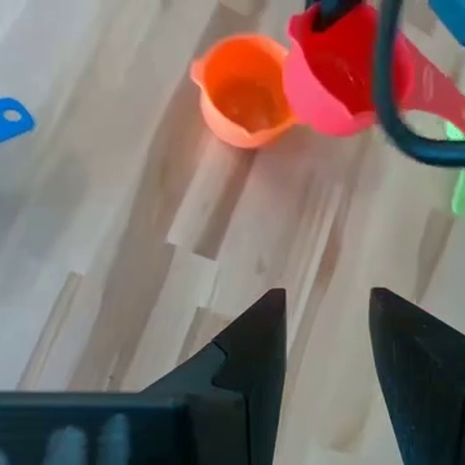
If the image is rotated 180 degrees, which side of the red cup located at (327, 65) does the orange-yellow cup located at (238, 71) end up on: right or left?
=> right
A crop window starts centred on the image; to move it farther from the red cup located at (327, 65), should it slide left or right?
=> left
